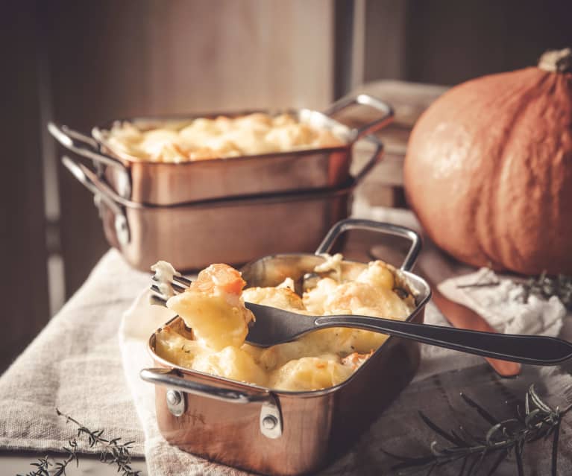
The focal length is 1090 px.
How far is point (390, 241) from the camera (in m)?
0.725
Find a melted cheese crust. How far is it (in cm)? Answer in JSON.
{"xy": [286, 357], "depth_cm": 50.6}
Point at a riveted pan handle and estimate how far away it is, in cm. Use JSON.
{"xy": [215, 394], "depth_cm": 45.8}
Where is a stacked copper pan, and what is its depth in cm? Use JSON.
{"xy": [221, 193], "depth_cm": 65.1}
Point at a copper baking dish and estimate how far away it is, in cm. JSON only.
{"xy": [227, 169], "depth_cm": 64.5}
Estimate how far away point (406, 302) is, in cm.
54.8
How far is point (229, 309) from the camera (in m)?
0.489
